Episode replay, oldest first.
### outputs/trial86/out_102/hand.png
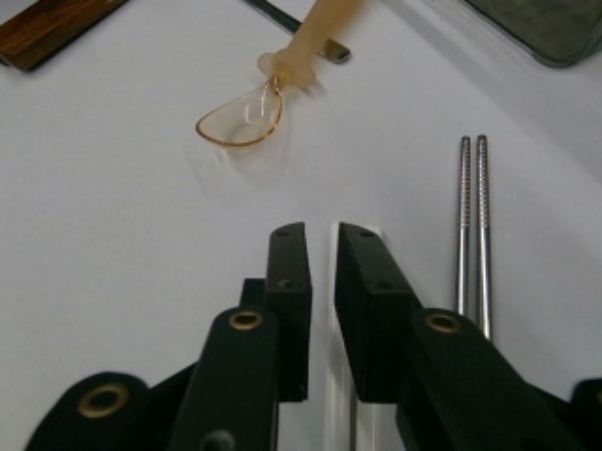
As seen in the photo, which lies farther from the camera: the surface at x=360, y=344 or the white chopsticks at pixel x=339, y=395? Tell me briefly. The white chopsticks at pixel x=339, y=395, I'd say.
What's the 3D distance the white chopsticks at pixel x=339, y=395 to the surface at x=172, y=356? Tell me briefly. roughly 5.2 cm
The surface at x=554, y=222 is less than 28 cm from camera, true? yes
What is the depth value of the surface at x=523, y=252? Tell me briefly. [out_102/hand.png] 13.3 cm.
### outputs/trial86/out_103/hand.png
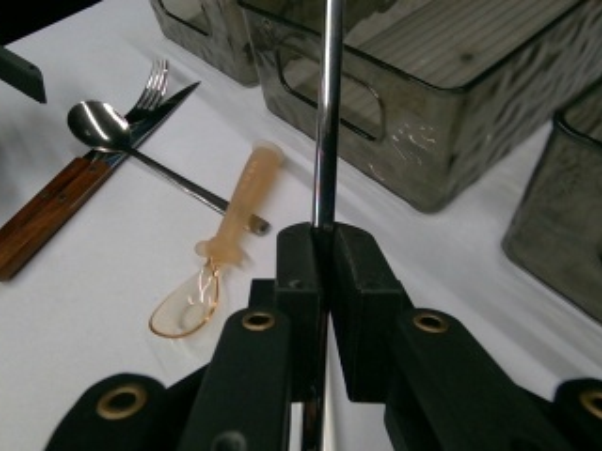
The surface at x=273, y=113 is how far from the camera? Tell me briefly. Maybe 28.7 cm.
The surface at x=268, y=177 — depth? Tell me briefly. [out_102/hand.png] About 15.5 cm from the camera.
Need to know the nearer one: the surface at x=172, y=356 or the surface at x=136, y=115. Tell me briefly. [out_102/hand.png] The surface at x=172, y=356 sits closer.
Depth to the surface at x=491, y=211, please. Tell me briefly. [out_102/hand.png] Approximately 14.1 cm.
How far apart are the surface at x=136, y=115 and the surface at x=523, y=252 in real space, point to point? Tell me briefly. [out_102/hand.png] I get 16.1 cm.
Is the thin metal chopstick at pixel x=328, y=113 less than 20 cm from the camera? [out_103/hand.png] yes
